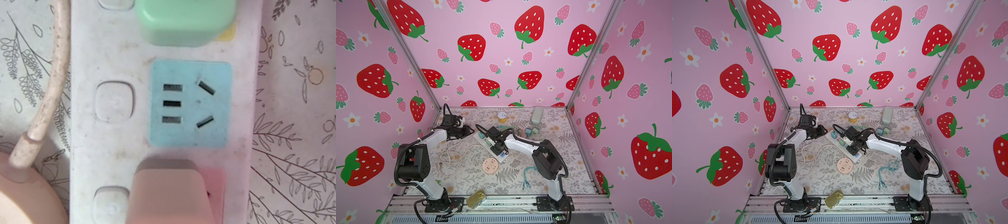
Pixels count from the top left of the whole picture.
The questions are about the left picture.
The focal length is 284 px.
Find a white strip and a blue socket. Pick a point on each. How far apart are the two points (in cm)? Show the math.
White strip: pixel (246, 111), depth ≈ 12.0 cm
Blue socket: pixel (191, 104), depth ≈ 11.8 cm
Gap in the image plane ≈ 2.4 cm
Depth gap = 12.0 − 11.8 = 0.2 cm
Total distance = √(gap in the image plane² + depth gap²) = √(2.4² + 0.2²) = 2.4 cm
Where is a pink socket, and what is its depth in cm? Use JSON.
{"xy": [215, 184], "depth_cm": 12.2}
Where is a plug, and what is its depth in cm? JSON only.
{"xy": [168, 213], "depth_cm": 7.6}
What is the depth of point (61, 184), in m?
0.149
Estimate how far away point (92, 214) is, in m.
0.121
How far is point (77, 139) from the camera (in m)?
0.117
